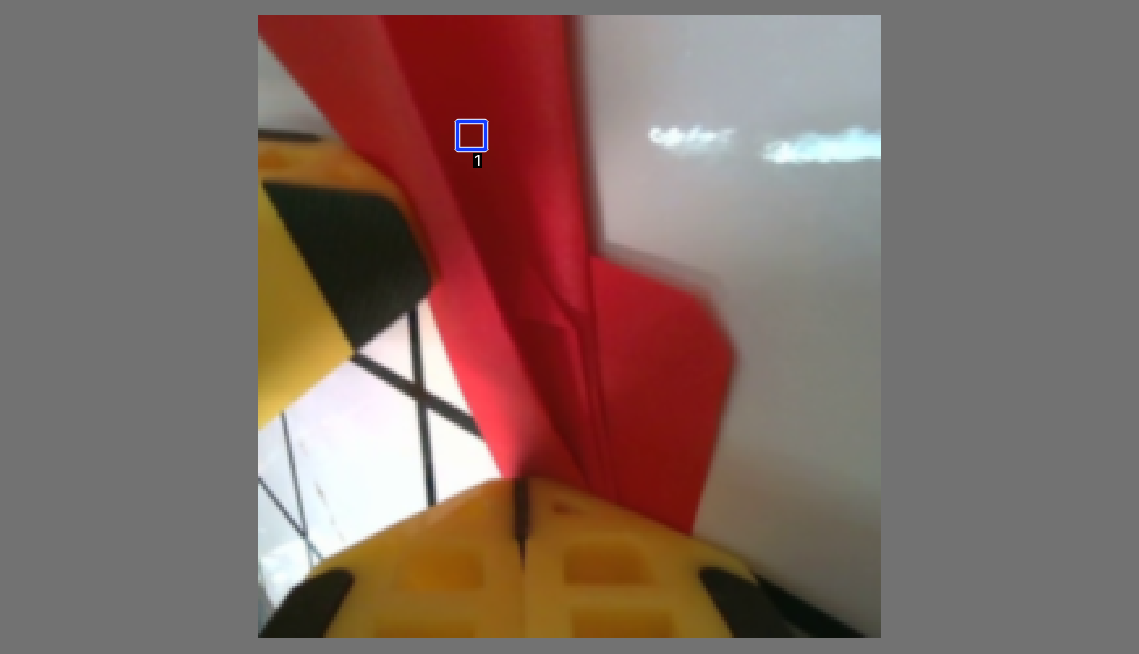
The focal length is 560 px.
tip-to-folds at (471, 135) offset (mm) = left by 8 / up by 60 / forward by 9
